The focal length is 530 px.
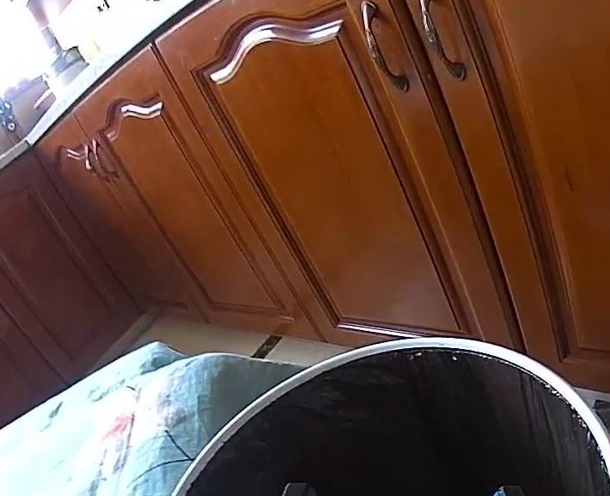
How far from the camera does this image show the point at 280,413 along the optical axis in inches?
10.01

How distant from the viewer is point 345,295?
0.922 metres

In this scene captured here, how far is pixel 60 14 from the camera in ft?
6.435

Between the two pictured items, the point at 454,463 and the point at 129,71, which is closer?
the point at 454,463

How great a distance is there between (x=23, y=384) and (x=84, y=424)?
1.320 meters

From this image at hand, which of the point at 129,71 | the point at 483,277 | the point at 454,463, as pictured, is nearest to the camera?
the point at 454,463

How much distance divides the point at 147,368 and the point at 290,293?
0.507 metres

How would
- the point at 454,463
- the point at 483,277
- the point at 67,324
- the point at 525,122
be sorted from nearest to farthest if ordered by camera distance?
the point at 454,463 → the point at 525,122 → the point at 483,277 → the point at 67,324

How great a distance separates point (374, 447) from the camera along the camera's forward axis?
259mm

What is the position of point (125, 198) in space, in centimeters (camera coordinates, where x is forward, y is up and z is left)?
(124.6, 13.5, 43.8)

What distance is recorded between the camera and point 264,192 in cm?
88.3

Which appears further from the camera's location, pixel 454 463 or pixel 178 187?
pixel 178 187

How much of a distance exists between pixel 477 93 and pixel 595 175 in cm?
15.0

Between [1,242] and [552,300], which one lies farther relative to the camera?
[1,242]

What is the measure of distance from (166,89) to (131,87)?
0.109 m

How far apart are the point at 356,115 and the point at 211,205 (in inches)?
17.21

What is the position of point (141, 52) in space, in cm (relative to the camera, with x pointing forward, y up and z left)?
(84.7, 34.7, 28.9)

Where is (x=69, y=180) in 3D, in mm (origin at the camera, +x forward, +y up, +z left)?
(1427, 220, 685)

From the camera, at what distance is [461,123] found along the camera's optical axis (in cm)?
55.9

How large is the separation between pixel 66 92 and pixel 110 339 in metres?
0.852

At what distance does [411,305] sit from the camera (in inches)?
32.21

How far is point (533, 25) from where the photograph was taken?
0.436 m

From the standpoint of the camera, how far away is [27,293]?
148.9 cm
